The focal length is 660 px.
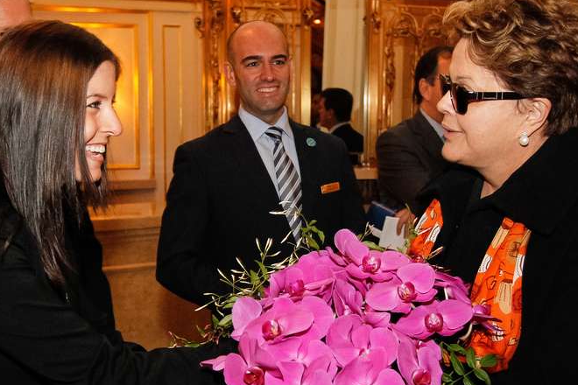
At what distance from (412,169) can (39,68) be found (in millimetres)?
2254

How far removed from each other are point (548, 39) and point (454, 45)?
293mm

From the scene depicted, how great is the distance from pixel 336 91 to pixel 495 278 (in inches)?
182

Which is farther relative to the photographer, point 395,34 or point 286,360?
point 395,34

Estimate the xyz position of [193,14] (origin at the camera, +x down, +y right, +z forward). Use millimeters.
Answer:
(-1722, -918, 6395)

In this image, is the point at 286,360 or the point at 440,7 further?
the point at 440,7

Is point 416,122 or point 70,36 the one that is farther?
point 416,122

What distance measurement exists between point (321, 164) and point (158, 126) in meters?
3.94

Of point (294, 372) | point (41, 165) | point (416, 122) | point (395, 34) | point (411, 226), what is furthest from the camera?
point (395, 34)

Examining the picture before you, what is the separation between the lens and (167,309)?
446 centimetres

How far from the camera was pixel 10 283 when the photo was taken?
1274 mm

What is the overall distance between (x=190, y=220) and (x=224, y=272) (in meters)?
0.24

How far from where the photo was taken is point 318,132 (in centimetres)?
290

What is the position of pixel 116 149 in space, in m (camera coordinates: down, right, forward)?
(-0.41, -1.65, 6.30)

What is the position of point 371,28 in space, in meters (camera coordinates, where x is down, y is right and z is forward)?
(-1.51, 0.76, 6.08)

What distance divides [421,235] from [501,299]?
1.48 ft

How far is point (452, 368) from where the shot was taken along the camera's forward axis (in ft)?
4.41

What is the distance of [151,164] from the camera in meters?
6.43

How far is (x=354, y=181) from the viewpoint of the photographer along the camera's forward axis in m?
2.93

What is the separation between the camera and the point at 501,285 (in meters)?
1.52

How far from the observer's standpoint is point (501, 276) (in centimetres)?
153

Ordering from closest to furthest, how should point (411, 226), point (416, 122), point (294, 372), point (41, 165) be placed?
point (294, 372) < point (41, 165) < point (411, 226) < point (416, 122)

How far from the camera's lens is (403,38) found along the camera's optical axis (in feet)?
20.3
